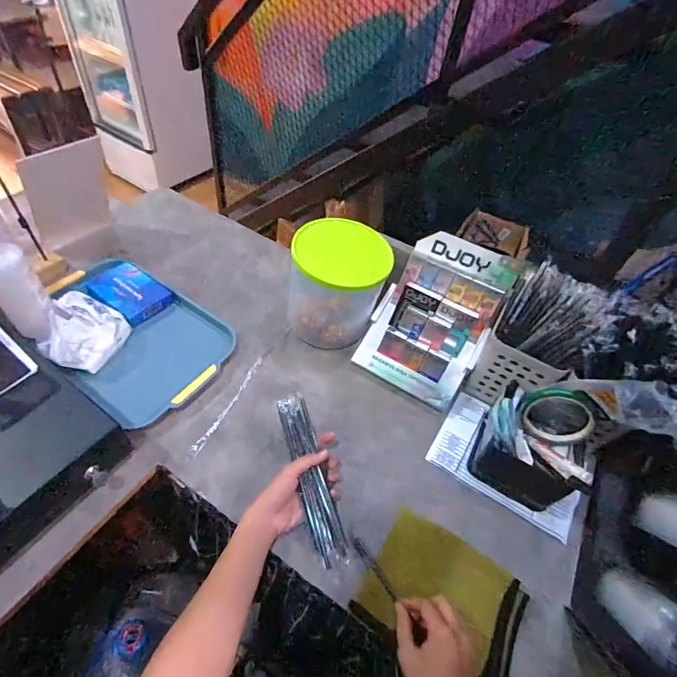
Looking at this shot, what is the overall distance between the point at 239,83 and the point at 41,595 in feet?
6.009

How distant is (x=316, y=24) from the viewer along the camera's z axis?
4.325 ft

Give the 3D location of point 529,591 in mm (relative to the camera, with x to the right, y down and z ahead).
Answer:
(234, 316, 507)

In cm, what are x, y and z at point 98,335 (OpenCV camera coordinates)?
(-38.1, -0.3, 60.4)

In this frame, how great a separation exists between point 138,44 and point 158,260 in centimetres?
203.0

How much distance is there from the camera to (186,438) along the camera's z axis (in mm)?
573

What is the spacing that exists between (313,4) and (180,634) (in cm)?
162.0

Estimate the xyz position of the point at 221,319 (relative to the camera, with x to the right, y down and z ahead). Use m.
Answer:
(-0.218, -0.034, 0.719)

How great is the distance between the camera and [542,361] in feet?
1.944

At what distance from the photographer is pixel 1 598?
0.426 m

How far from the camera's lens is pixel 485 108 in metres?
1.266

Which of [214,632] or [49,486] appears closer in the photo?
[214,632]

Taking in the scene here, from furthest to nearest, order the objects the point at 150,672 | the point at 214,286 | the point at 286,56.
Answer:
the point at 286,56 > the point at 214,286 > the point at 150,672

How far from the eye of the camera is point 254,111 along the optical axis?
1.764 m

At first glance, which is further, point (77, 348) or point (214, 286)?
point (214, 286)

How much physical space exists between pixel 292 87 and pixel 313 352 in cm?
130.1

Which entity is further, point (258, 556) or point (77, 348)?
point (77, 348)

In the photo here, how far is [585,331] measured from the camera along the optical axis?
547mm

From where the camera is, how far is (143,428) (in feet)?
1.826

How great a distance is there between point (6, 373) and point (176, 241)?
1.557 ft

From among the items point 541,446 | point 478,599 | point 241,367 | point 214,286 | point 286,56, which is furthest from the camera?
point 286,56

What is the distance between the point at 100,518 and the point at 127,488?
46 millimetres

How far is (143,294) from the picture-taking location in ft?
2.316
